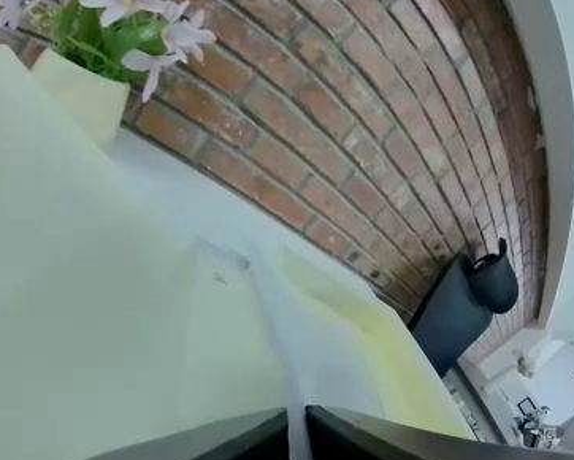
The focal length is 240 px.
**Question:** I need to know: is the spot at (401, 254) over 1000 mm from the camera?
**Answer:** No.

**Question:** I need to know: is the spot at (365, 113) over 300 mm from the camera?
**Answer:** Yes.

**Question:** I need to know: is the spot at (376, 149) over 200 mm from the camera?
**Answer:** Yes.

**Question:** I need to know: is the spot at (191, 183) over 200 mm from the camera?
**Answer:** Yes.

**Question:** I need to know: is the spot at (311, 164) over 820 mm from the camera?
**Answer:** No.

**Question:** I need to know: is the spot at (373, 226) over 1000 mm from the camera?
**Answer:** No.

